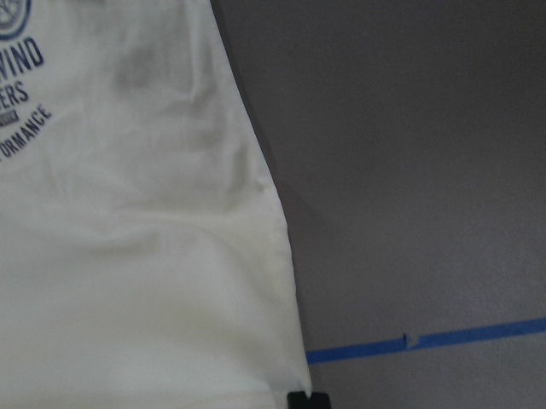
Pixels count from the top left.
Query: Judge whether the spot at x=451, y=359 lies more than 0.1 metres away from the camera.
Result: yep
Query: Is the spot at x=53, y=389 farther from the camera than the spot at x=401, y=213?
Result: yep
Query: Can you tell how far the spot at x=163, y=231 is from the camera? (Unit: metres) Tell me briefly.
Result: Roughly 0.259 metres.
